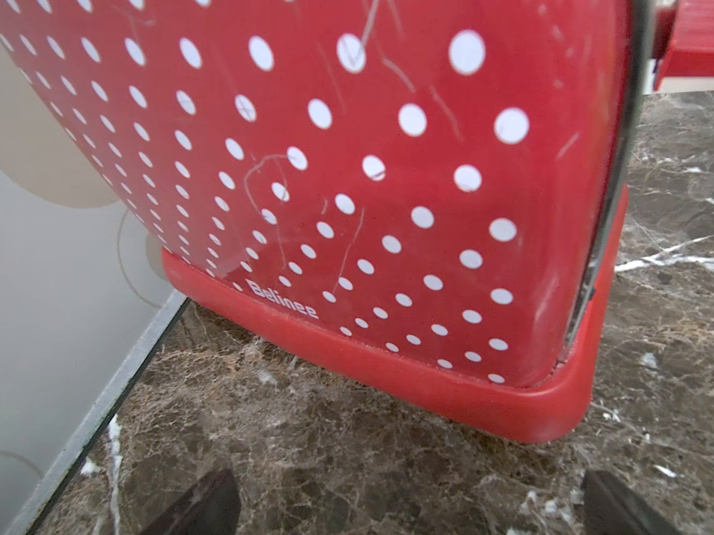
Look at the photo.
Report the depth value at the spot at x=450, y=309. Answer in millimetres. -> It's 114 mm away.
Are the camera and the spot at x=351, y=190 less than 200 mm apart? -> yes
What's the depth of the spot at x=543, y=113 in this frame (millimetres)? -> I'd say 65 mm.
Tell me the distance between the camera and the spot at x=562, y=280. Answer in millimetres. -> I'd estimate 90 mm.
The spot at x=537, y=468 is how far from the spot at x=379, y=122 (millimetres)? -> That's roughly 151 mm.
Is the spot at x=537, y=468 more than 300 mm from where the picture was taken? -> no
